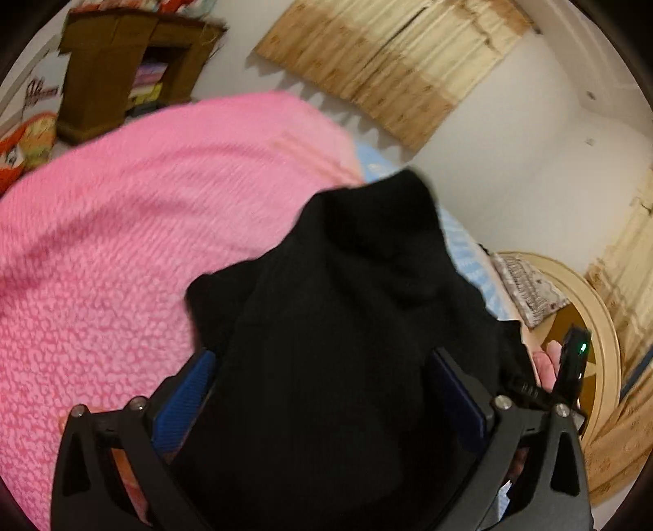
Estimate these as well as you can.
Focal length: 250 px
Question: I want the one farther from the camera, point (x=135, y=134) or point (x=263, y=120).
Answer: point (x=263, y=120)

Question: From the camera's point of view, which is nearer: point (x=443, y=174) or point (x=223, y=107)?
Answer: point (x=223, y=107)

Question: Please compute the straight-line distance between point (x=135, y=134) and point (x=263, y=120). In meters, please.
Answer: 0.31

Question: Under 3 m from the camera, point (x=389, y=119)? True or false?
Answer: True

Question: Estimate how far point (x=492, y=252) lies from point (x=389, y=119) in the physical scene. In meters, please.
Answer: 1.15

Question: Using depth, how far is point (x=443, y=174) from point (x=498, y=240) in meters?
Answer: 0.71

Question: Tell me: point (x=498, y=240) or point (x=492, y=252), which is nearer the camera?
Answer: point (x=492, y=252)

